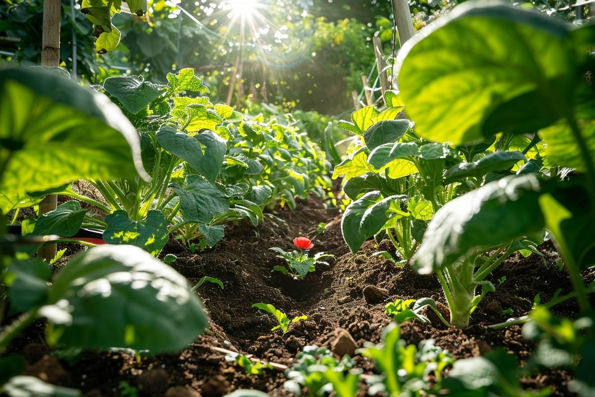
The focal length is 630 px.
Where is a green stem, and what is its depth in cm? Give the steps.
Position in the image: (446, 290)
Edge pixels: (439, 270), (451, 325)
Size in the image = sqrt((451 - 439)^2 + (325 - 270)^2) = 56 px
True size: about 8.2 cm
Distance = focal length * true size / size in the image = 630 * 8.2 / 56 = 92.2 cm
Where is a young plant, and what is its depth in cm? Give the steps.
Position in the image: (299, 259)
Edge pixels: (273, 268), (333, 254)
Size in the image = sqrt((333 - 273)^2 + (268 - 254)^2) = 62 px
True size: about 13.7 cm
Distance = focal length * true size / size in the image = 630 * 13.7 / 62 = 139.2 cm
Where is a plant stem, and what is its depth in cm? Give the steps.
Position in the image: (88, 200)
Edge pixels: (60, 192), (111, 210)
Size in the image = sqrt((111 - 60)^2 + (210 - 192)^2) = 54 px
True size: about 9.6 cm
Distance = focal length * true size / size in the image = 630 * 9.6 / 54 = 112.0 cm
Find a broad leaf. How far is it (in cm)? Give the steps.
Position in the image: (122, 302)
Edge pixels: (49, 295), (202, 310)
Size in the image = sqrt((202 - 49)^2 + (310 - 295)^2) = 154 px
True size: about 15.5 cm
Distance = focal length * true size / size in the image = 630 * 15.5 / 154 = 63.4 cm
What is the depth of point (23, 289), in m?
0.60
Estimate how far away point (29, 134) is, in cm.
63.8
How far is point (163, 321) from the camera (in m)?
0.62
